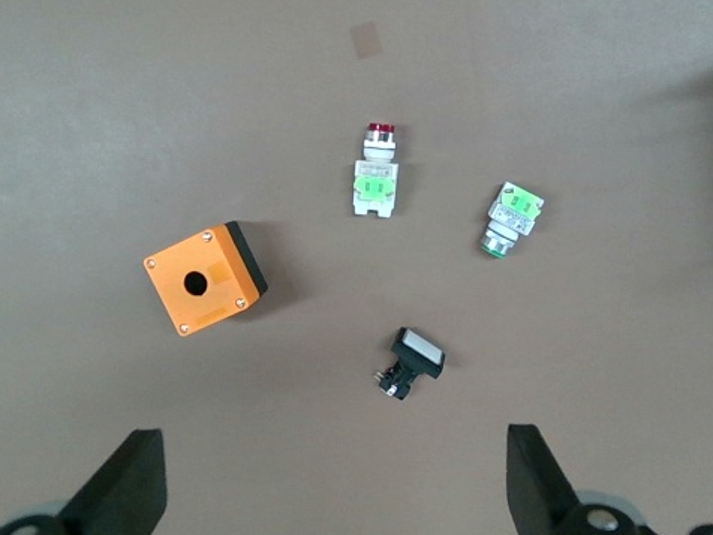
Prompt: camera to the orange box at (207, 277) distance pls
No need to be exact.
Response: ~51 cm

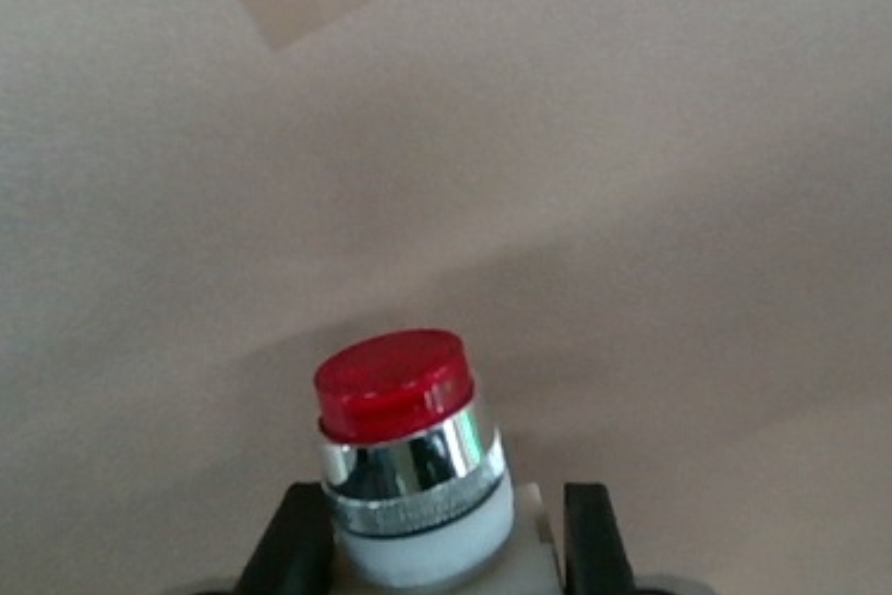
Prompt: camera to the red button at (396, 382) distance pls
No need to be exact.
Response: ~14 cm

